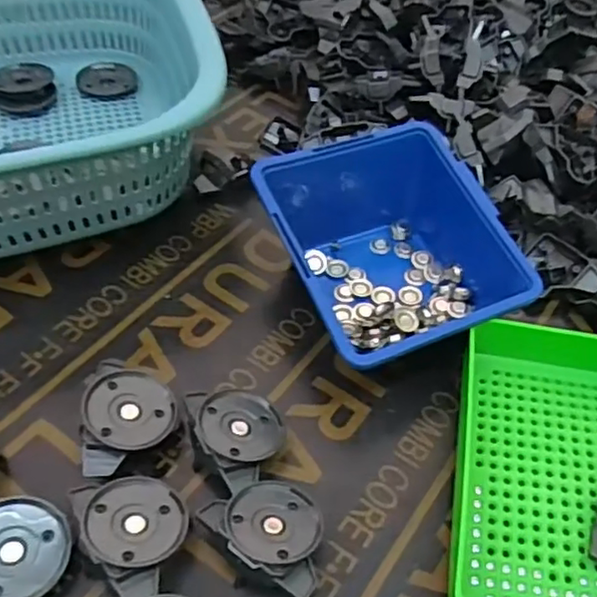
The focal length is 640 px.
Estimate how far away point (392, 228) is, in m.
0.341
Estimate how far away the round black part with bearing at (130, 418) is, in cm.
31.3
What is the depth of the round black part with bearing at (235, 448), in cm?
31.4
